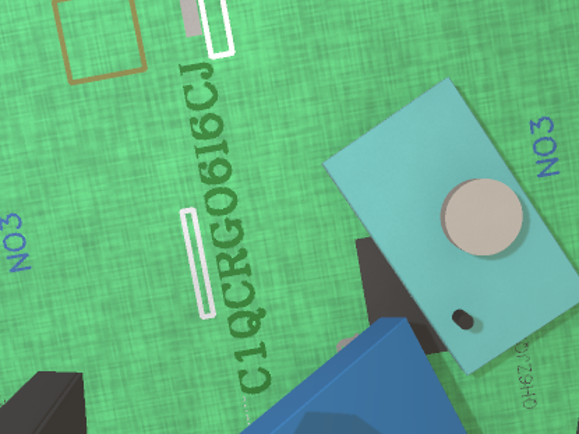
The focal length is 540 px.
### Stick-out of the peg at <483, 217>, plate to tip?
6 millimetres

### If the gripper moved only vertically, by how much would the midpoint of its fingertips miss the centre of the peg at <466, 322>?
58 millimetres

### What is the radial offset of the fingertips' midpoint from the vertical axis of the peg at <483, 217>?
70 millimetres

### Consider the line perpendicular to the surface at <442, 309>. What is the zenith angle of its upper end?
0°

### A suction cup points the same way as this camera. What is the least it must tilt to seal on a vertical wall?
85°

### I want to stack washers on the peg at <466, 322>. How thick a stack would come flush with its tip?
7 millimetres

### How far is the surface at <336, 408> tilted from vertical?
58°

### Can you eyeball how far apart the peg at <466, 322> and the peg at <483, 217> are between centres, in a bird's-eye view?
39 millimetres

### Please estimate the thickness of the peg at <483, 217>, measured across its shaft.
28 millimetres

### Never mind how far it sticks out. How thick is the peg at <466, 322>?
6 millimetres

